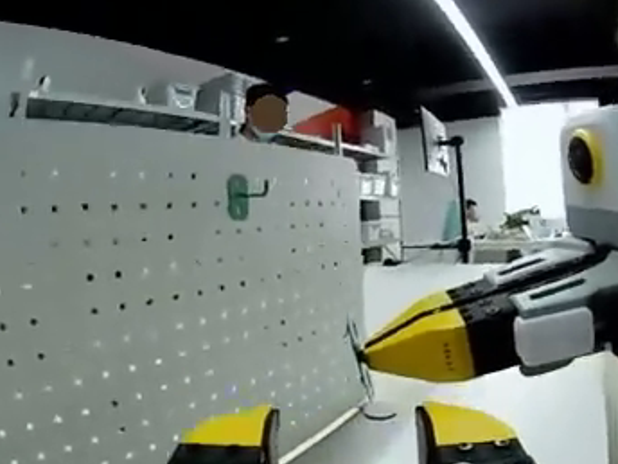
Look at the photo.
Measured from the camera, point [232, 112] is 284 cm away.
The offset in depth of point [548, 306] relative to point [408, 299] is -111 cm.
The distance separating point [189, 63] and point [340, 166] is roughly 307 cm.
